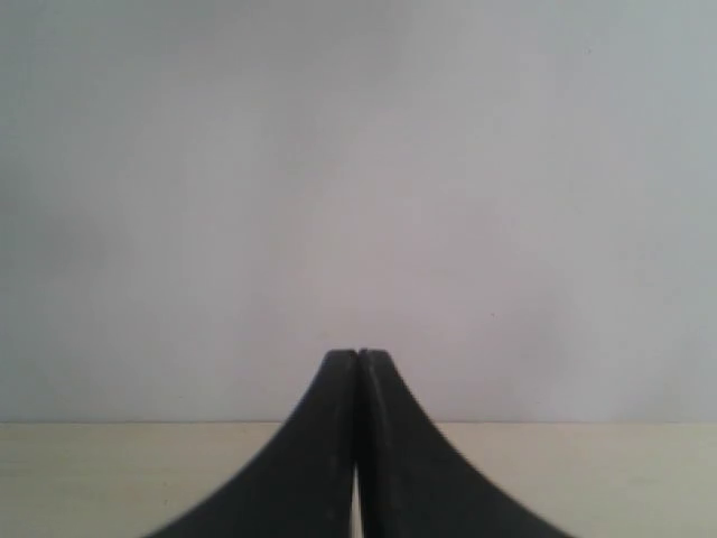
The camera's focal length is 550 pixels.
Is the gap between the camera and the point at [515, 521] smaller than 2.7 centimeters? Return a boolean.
false

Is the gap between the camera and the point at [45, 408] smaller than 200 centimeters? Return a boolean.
true

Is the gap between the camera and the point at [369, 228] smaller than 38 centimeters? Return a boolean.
false

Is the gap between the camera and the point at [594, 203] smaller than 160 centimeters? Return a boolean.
true

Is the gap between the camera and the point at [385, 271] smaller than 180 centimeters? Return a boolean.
true

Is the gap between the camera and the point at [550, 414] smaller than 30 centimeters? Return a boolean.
false

